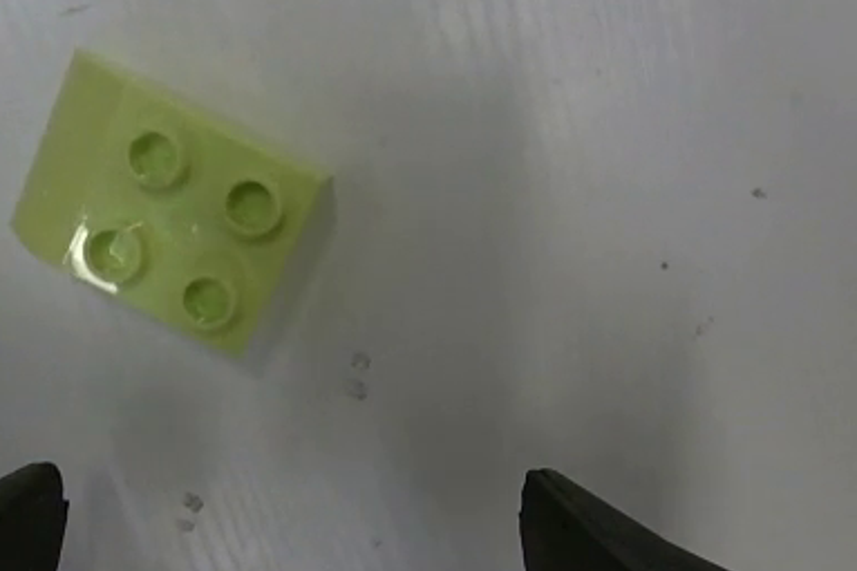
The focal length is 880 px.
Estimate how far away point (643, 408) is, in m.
0.155
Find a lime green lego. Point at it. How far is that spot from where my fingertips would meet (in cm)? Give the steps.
Where the fingertips would meet: at (287, 487), depth ≈ 14.9 cm
Lime green lego: at (159, 202), depth ≈ 13.5 cm
Forward = object depth - fingertip depth = 13.5 - 14.9 = -1.4 cm
Right of the fingertips ≈ -1.9 cm
Down from the fingertips ≈ -4.5 cm
Distance = sqrt(forward^2 + right^2 + down^2) = sqrt((-1.4)^2 + (-1.9)^2 + (-4.5)^2) = 5.1 cm
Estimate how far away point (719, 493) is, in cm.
15.7
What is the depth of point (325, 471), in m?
0.164
